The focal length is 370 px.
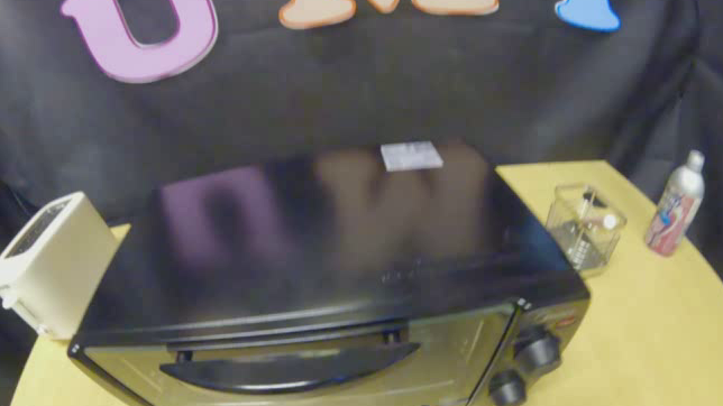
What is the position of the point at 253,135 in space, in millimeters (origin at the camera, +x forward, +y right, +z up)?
(651, -194, 150)

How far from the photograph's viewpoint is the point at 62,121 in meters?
0.555

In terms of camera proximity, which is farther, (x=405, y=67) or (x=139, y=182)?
(x=139, y=182)

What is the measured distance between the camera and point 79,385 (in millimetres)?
311

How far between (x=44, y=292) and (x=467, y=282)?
0.503 m

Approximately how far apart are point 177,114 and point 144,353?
22.21 inches

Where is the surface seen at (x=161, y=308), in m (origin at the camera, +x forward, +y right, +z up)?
(0.190, -0.122, -0.069)

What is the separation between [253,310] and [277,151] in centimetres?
53.4

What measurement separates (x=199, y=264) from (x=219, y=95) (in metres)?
0.476

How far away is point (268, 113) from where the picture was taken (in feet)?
2.055

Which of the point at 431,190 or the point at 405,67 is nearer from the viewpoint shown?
the point at 431,190

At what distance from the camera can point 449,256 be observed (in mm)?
211

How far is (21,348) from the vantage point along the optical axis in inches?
16.12

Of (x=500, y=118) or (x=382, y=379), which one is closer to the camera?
(x=382, y=379)

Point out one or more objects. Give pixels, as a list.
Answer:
- pale wooden table (648,362)

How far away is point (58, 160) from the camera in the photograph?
0.605 metres

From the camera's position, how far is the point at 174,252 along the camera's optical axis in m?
0.242

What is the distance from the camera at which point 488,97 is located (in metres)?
0.626
